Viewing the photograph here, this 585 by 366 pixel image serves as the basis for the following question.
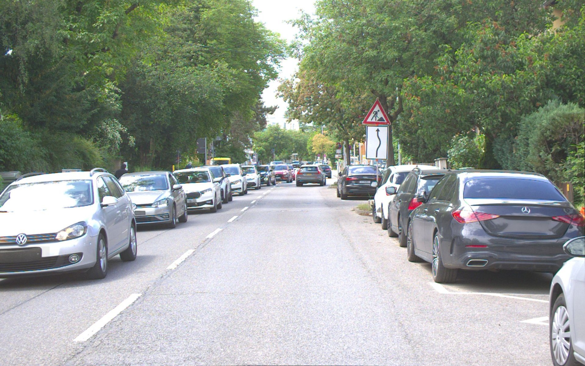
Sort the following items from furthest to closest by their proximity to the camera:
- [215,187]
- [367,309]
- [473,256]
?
[215,187] > [473,256] > [367,309]

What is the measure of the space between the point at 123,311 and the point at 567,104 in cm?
1628

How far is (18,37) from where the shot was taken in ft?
117

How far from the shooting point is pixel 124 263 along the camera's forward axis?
53.7ft

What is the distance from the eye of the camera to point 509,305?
1146cm

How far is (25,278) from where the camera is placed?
1372 cm

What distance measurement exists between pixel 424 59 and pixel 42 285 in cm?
1660

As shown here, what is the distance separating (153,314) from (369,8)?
19.5 m

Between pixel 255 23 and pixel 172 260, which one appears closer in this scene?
pixel 172 260

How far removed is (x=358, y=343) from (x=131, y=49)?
3618cm

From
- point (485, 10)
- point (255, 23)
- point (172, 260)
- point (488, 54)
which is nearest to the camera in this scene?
point (172, 260)

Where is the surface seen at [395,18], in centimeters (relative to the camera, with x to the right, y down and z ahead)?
(287, -435, 2843)

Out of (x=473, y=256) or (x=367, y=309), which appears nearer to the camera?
(x=367, y=309)

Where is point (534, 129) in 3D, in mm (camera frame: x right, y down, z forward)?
(5745, -1166, 24613)

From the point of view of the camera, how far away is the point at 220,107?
70.4 metres

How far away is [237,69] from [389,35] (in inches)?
1469

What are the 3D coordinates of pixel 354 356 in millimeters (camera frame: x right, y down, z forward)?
(510, 1403, 8359)

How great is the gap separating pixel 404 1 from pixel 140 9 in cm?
1547

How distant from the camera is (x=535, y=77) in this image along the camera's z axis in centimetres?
2540

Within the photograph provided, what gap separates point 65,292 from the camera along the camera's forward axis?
12942 millimetres

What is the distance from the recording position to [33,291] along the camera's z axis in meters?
13.3

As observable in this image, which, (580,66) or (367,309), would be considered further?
(580,66)

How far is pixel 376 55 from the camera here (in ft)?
92.6
